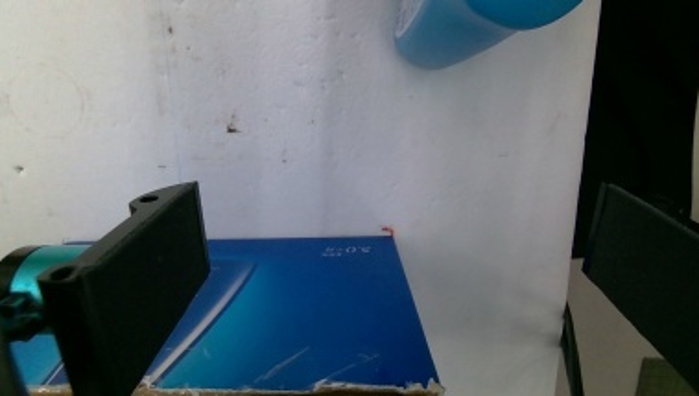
distance from the surface at [666, 284] to the bottle at [485, 8] ... 0.092 m
distance from camera to the surface at [666, 284] ... 0.076 m
the surface at [209, 244] / the surface at [698, 63] distance ... 0.428 m
the surface at [209, 244] depth from viewpoint ... 0.292 m
the bottle at [485, 8]/the surface at [698, 63] farther from lens ... the surface at [698, 63]
lens-to-surface at [696, 46] distance ... 0.327 m
the surface at [327, 326] depth estimate ... 0.183 m
